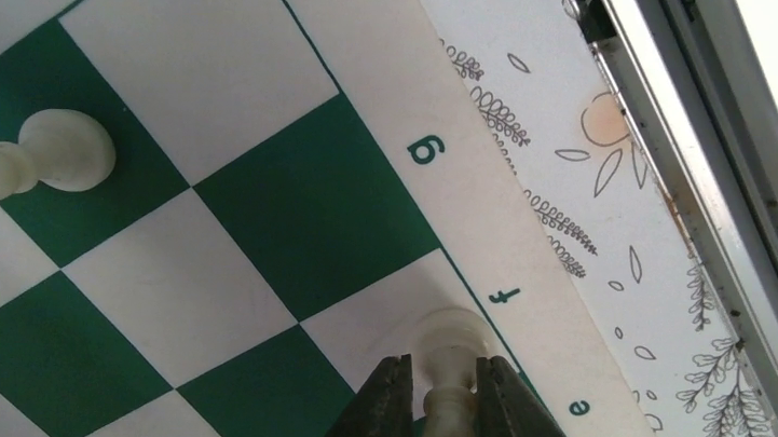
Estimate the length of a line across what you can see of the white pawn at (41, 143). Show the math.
Real span ≈ 1.4 cm
Opposite edges: (38, 112), (46, 185)
Span in pixels = √((46 - 38)² + (185 - 112)²) = 73 px
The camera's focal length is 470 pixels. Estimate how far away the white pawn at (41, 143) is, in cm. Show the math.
Depth = focal length × real span / span in pixels = 470 × 1.4 / 73 = 9.0 cm
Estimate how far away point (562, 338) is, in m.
0.11
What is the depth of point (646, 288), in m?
0.10
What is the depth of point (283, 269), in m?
0.10
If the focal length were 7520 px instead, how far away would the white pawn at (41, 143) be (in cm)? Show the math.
Depth = focal length × real span / span in pixels = 7520 × 1.4 / 73 = 144.2 cm
